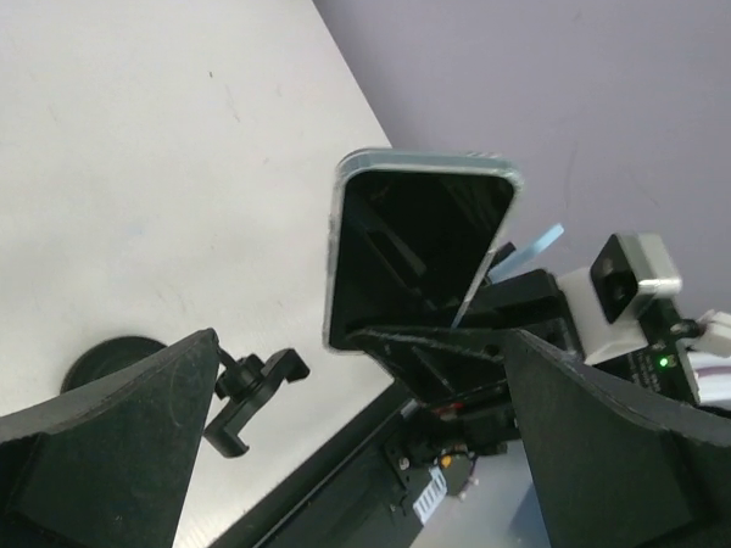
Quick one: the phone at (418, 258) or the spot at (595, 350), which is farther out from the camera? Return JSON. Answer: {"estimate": "spot at (595, 350)"}
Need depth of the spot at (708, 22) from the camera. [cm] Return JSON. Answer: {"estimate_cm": 57.3}
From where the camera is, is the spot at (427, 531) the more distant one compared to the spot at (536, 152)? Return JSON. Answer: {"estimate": false}
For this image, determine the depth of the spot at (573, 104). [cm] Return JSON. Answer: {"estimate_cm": 69.1}
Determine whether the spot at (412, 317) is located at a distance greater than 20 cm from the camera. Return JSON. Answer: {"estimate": true}
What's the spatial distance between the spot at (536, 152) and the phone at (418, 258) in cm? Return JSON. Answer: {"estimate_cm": 60.5}
